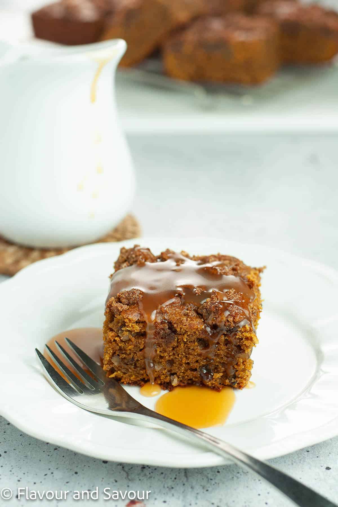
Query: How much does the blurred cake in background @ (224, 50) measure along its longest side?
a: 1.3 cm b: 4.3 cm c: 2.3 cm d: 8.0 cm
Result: d: 8.0 cm
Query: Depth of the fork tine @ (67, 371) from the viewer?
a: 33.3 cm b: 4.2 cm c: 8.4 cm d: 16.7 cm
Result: a: 33.3 cm
